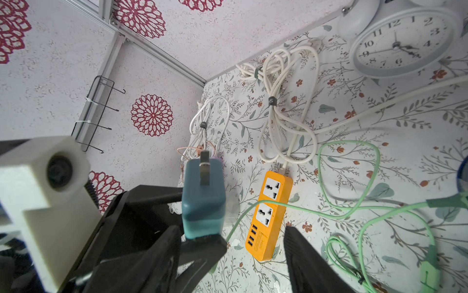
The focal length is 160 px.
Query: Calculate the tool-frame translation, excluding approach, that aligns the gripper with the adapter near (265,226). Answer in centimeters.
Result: The alignment correction needed for the adapter near (265,226) in gripper coordinates is 6.5 cm to the right and 19.3 cm down.
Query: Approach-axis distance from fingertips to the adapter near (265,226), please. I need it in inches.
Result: In the gripper's forward direction, the gap from the tips to the adapter near (265,226) measures 6.3 in.
